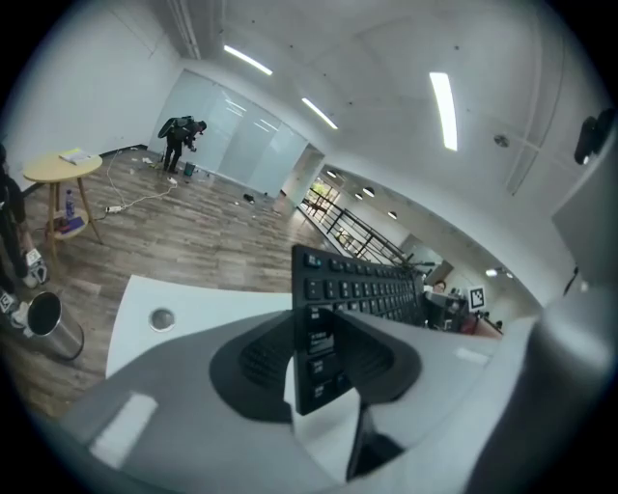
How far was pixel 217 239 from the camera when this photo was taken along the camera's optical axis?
1.656 metres

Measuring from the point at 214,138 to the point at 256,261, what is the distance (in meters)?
3.933

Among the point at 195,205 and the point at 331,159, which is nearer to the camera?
the point at 195,205

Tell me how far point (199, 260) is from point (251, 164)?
3.911 metres

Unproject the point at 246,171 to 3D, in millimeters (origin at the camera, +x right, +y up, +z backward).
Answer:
(-1979, 2285, -4097)

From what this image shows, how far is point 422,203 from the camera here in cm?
257.1

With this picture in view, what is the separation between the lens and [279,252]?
89.68 inches

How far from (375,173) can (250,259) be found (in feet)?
12.301

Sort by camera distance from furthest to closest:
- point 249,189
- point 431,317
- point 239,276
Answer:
1. point 249,189
2. point 239,276
3. point 431,317

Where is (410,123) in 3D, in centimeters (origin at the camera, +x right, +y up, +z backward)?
(226.3, 269.0, -230.5)

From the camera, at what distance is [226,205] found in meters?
2.540

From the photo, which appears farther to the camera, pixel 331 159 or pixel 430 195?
pixel 331 159

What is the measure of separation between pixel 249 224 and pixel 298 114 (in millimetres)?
3984

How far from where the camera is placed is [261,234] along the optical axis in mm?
2400

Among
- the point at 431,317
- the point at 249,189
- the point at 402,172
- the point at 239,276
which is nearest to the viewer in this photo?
the point at 431,317

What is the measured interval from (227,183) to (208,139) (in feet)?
4.673

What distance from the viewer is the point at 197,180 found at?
261.8cm

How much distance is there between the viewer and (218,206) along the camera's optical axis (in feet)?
7.548

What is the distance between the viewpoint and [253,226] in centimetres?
249.1

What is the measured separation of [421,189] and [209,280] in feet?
12.997

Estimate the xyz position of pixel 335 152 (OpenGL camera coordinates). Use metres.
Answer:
(0.952, 3.359, -4.825)

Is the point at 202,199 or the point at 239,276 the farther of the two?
the point at 202,199

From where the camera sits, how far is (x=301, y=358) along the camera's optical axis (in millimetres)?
113
